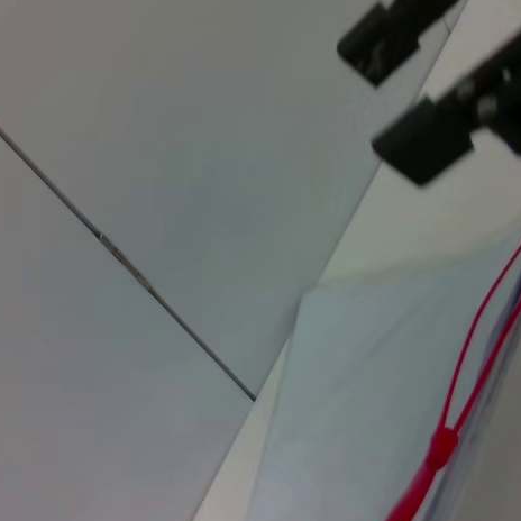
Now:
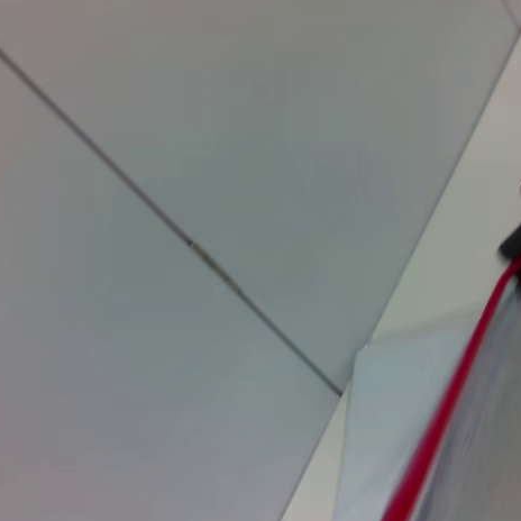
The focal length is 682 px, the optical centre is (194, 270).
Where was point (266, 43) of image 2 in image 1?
[188, 25]
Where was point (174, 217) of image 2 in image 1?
[81, 206]
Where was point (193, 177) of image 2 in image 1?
[104, 165]
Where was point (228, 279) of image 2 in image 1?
[139, 275]
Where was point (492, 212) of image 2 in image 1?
[413, 215]
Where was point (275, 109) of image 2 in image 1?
[196, 97]
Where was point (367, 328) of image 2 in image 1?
[285, 329]
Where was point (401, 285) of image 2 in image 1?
[321, 286]
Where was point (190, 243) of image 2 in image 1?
[98, 235]
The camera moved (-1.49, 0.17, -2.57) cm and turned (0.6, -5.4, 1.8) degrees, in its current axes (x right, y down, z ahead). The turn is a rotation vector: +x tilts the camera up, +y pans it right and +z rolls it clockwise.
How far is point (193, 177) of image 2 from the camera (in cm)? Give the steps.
Same point in image 1: (104, 165)
Lens distortion: small
Corrected for the turn = (104, 165) rotated by (-0.6, 5.4, -1.8) degrees = (166, 175)
Shift in x = 166 - 193 = -27 px
Pixels from centre = 166 - 194 = -28 px
Depth = (focal length * move right - pixels from centre * move ahead) / shift = (682 * (-1.49) - (-28) * (-2.57)) / (-27) = (-1016.18 - 71.96) / (-27) = -1088.14 / (-27) = 40.3 cm
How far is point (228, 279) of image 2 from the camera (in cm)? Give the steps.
Same point in image 1: (139, 275)
Lens distortion: small
Corrected for the turn = (139, 275) rotated by (-0.6, 5.4, -1.8) degrees = (204, 283)
Shift in x = 204 - 228 = -24 px
Pixels from centre = 204 - 194 = 10 px
Depth = (focal length * move right - pixels from centre * move ahead) / shift = (682 * (-1.49) - 10 * (-2.57)) / (-24) = (-1016.18 - (-25.7)) / (-24) = -990.48 / (-24) = 41.3 cm
